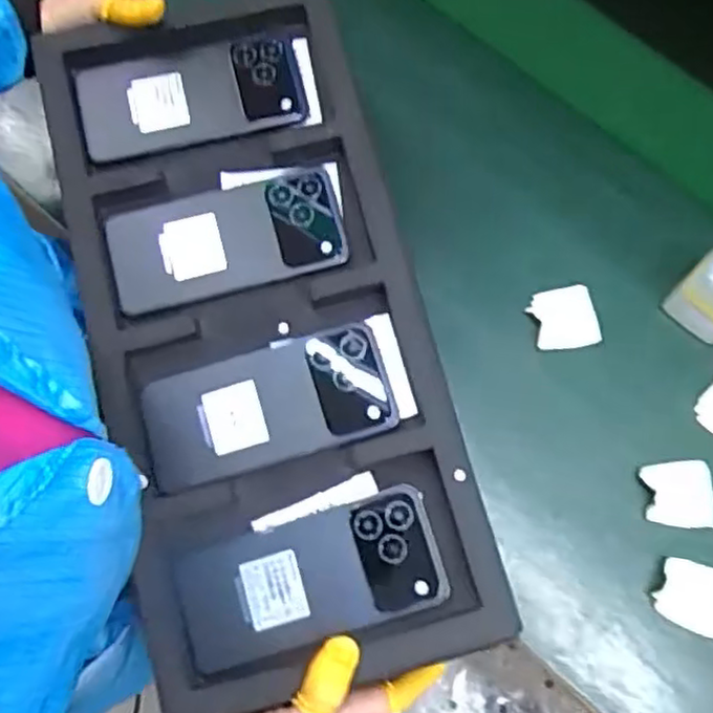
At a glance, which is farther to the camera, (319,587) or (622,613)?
(622,613)

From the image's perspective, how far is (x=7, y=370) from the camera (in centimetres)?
27.7

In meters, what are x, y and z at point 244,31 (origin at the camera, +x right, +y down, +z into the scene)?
(-0.083, -0.241, 0.540)

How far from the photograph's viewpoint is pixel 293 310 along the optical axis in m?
0.499

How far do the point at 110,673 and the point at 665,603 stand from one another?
1.365 feet

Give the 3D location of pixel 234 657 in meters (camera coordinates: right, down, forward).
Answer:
(-0.074, 0.183, 0.442)

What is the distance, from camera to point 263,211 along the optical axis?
0.510m

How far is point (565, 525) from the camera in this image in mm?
567

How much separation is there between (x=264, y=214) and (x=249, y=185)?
25mm

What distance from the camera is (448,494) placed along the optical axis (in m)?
0.458

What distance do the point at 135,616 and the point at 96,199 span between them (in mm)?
304

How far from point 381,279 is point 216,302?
0.372 feet

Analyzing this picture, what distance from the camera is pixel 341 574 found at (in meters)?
0.454

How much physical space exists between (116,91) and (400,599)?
39.9 cm

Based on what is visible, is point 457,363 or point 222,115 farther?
point 457,363

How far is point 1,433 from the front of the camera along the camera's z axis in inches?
11.59

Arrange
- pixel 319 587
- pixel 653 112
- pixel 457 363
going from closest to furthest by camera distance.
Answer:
pixel 319 587 → pixel 457 363 → pixel 653 112

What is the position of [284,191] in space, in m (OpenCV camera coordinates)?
(-0.051, -0.116, 0.512)

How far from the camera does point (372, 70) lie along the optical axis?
0.647m

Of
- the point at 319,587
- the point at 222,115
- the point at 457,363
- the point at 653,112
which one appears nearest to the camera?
the point at 319,587

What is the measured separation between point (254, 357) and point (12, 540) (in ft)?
0.804

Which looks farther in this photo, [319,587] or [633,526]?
[633,526]

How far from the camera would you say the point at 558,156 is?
2.050ft
